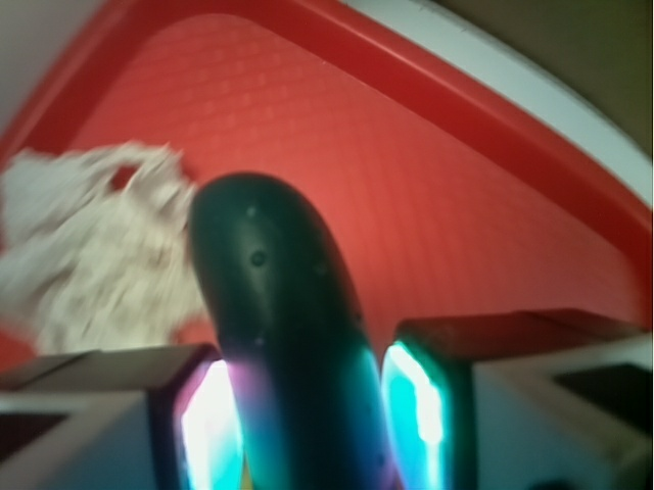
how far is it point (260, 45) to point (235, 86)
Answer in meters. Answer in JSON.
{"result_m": 0.025}

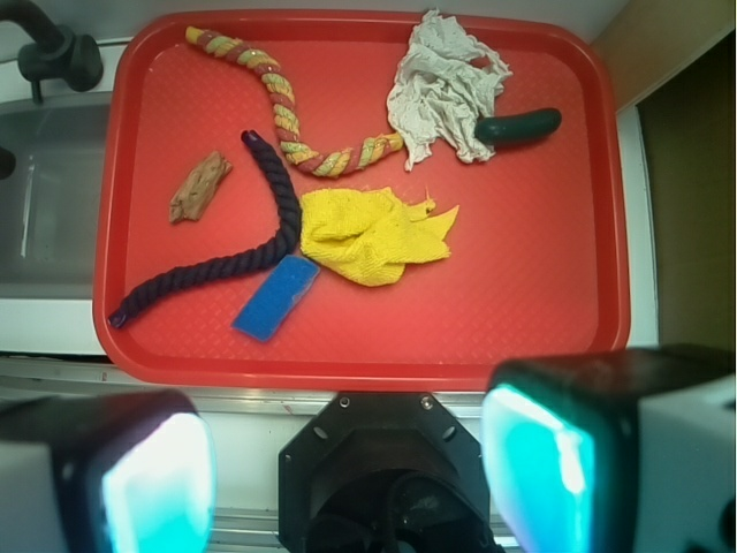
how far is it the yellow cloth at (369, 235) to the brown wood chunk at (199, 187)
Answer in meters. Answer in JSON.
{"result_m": 0.138}

